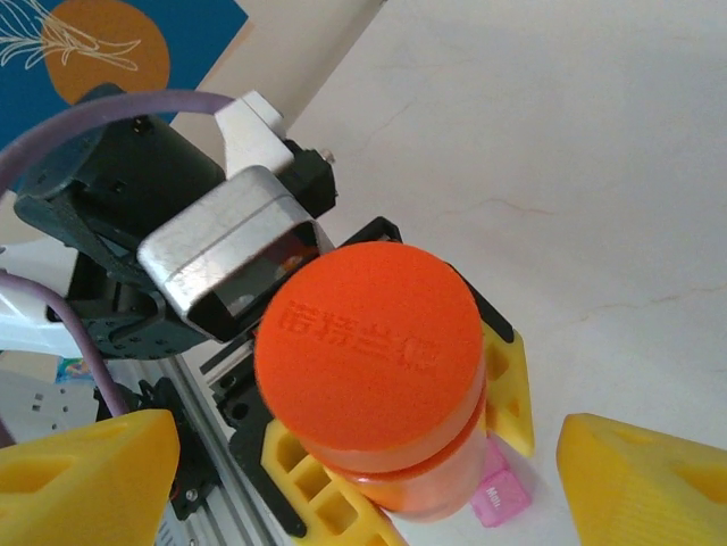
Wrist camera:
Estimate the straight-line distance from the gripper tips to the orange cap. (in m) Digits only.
0.020
